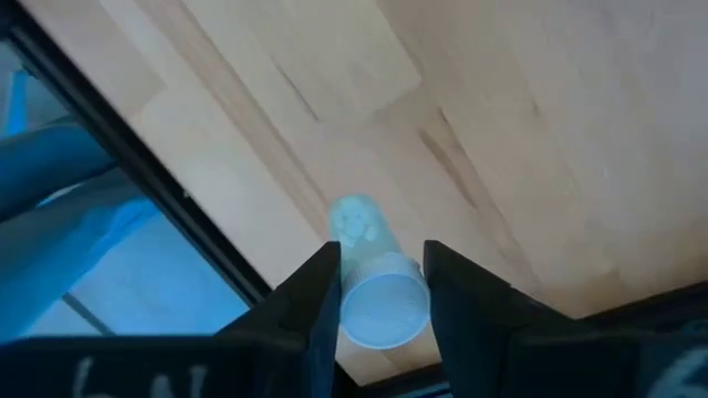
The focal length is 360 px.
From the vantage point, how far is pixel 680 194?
0.669ft

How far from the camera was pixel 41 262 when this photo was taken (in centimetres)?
67.3

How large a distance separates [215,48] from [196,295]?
131.7 centimetres

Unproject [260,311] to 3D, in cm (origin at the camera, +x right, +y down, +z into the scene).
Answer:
(-1.7, 2.1, 6.4)

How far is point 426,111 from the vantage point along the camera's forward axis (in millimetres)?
212

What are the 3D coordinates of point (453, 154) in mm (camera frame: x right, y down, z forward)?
(60, -26, 220)

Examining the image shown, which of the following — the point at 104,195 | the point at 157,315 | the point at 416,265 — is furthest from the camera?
the point at 157,315

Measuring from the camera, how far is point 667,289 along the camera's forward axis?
230 mm

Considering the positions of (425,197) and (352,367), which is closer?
(425,197)

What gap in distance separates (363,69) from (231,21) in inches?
3.29

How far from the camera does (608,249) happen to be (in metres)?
0.226

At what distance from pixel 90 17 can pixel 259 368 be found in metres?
0.285

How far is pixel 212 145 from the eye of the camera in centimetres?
25.1

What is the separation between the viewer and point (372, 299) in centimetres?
9.6

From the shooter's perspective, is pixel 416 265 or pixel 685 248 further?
pixel 685 248

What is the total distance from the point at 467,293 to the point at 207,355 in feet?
0.190

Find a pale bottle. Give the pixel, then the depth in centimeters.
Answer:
(375, 281), 9.4 centimeters

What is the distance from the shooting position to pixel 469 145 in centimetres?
21.5
